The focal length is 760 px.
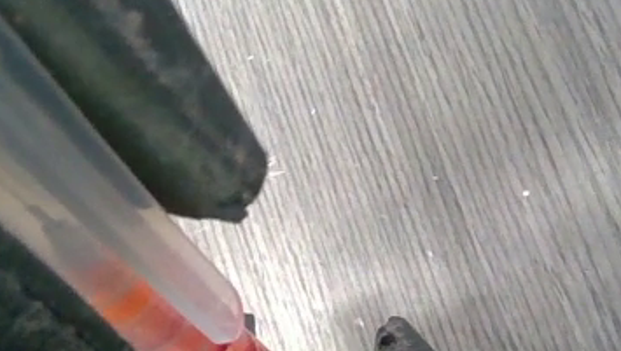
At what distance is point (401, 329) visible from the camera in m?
0.134

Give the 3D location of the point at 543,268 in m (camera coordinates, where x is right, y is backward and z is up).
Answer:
(0.052, -0.167, -0.021)

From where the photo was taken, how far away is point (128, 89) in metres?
0.052

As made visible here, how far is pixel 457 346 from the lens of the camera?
0.561 ft

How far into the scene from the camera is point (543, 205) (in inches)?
6.68

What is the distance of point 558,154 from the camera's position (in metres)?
0.170

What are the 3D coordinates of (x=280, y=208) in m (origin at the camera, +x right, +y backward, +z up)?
(-0.007, -0.192, -0.009)

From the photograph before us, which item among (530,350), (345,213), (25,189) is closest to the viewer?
(25,189)

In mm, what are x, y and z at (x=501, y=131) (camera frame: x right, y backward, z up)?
(44, -176, 10)

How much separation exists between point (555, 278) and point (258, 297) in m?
0.072

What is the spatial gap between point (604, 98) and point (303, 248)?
0.257ft

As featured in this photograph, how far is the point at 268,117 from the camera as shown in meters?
0.197

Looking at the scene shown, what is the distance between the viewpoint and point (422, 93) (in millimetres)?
184

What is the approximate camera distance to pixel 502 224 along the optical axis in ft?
0.565

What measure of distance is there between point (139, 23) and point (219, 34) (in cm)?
15.8

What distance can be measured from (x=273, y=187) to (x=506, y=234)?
59 millimetres

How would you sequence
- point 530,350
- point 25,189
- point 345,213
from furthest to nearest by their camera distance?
point 345,213
point 530,350
point 25,189

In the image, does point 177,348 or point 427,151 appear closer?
point 177,348

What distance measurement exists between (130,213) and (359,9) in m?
0.146

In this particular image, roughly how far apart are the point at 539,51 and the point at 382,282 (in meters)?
0.065

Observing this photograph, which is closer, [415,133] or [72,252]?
[72,252]

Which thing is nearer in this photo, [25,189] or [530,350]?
[25,189]

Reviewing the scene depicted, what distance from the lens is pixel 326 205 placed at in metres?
0.188
